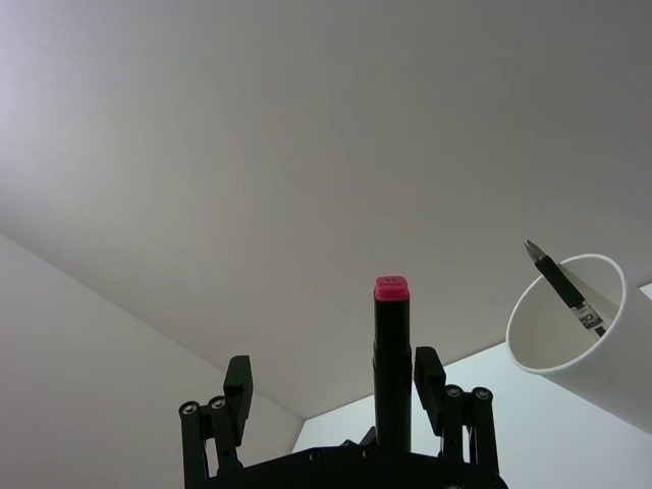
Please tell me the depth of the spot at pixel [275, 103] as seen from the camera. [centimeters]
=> 35.5 cm
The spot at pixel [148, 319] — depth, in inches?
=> 32.1 in
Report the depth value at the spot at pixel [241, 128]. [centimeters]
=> 38.8 cm
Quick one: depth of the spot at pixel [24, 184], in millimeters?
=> 612 mm
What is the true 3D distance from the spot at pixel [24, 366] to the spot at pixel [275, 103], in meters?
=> 0.652 m
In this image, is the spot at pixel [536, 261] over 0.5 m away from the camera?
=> Nope
